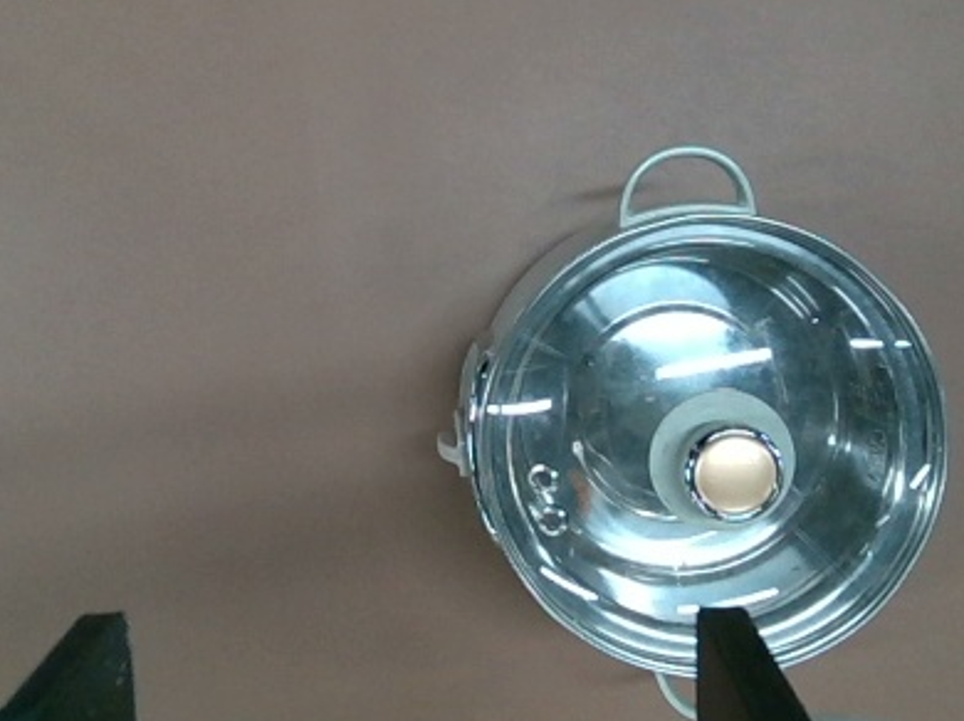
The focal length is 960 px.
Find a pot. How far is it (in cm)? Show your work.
Position in the image: (700, 416)
Edge pixels: (540, 603), (868, 275)
Apparent size = √((868 − 540)² + (603 − 275)²) = 464 px
Physical size ≈ 23.8 cm
Depth = focal length × physical size ÷ apparent size = 960 × 23.8 ÷ 464 = 49.2 cm
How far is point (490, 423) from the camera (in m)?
0.509
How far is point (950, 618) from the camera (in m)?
0.623
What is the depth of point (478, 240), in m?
0.622
